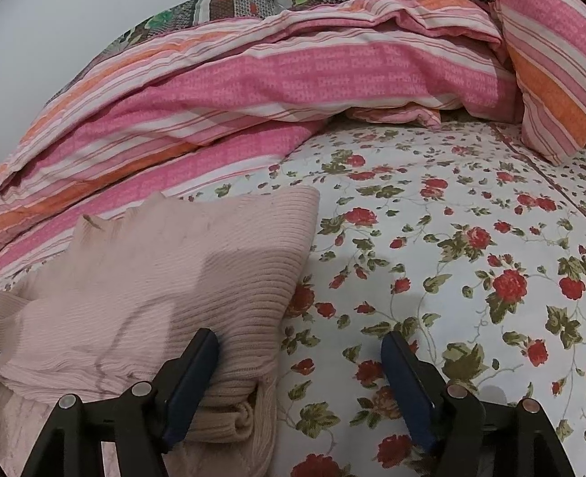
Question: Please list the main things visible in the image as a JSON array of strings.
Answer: ["folded pale pink garment", "floral bedsheet", "striped fabric", "black gripper fingers"]

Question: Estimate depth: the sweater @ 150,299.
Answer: 0.141 m

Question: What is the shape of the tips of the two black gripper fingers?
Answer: Rounded and tapered

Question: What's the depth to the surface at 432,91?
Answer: 0.279 m

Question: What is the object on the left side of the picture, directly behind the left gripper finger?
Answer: It is a folded piece of pale pink fabric that appears to be a garment.

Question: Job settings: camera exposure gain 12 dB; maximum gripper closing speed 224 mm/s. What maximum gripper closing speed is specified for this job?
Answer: 224 mm/s

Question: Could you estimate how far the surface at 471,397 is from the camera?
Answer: 0.059 m

